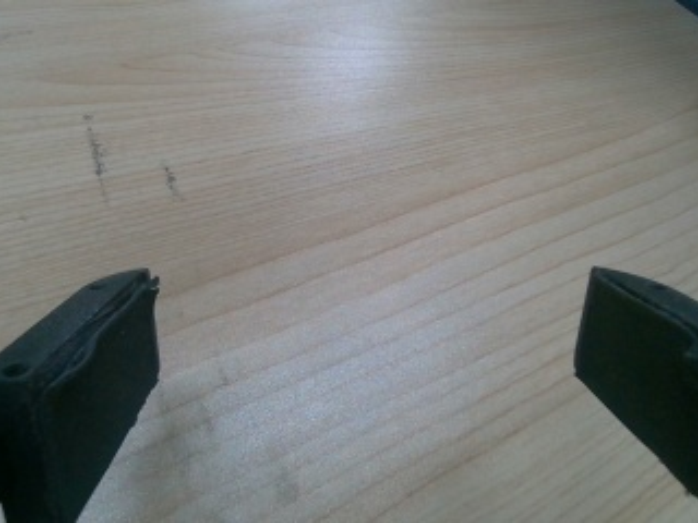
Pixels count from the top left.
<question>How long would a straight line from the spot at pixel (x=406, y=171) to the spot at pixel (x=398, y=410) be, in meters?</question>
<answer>They're about 0.088 m apart.</answer>
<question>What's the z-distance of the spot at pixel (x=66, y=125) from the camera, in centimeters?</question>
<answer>15.6 cm or so.</answer>
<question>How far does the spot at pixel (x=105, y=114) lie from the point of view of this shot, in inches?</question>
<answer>Somewhere near 6.4 in.</answer>
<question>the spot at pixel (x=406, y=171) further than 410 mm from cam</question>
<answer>no</answer>
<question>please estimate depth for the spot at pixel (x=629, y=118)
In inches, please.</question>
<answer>Looks like 8.7 in.</answer>
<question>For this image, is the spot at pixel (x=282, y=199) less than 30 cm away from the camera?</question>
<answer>yes</answer>
